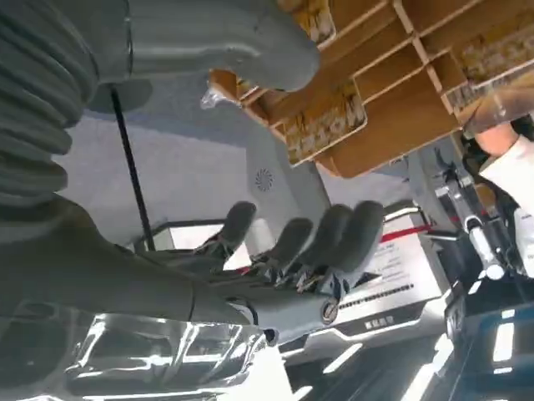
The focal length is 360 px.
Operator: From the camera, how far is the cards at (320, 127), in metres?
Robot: 0.220 m.
